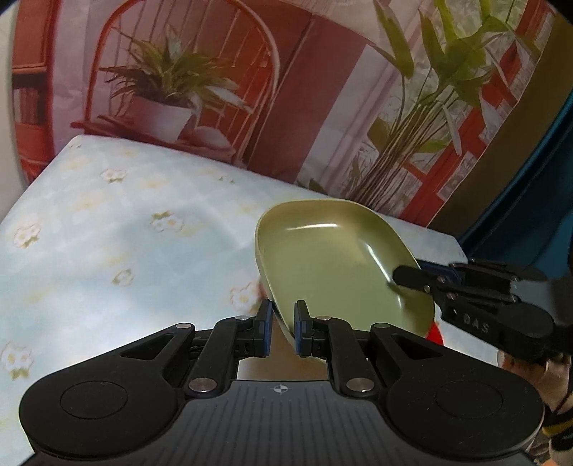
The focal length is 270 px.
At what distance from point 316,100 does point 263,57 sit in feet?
0.446

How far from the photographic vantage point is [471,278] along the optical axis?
0.199 meters

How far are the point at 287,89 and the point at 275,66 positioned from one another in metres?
0.055

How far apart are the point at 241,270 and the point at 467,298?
25.9 centimetres

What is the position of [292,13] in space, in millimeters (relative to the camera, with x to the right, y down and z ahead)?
(21, -403, 344)

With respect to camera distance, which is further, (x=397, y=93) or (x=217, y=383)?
(x=397, y=93)

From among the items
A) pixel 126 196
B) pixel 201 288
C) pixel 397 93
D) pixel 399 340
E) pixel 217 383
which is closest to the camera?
pixel 217 383

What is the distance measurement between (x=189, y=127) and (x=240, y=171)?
0.158 metres

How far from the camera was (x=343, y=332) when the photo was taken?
91 millimetres

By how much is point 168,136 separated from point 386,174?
1.661 feet

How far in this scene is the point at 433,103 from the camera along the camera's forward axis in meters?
0.442

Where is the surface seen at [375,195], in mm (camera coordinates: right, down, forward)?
(236, -114, 627)

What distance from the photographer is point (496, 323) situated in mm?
127

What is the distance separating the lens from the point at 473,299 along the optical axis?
0.160 meters

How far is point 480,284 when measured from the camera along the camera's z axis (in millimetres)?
191

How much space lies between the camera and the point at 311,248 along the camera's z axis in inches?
8.91

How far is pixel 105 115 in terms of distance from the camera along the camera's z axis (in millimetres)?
472

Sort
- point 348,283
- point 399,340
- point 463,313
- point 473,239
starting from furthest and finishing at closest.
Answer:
point 473,239 → point 348,283 → point 463,313 → point 399,340

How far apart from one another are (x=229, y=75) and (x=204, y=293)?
40.4cm

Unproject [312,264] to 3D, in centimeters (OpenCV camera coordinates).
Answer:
(2.7, 1.9, 21.7)

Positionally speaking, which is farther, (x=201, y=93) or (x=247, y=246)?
(x=201, y=93)

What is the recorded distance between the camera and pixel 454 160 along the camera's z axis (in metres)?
0.533

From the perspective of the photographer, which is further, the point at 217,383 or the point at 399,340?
the point at 399,340
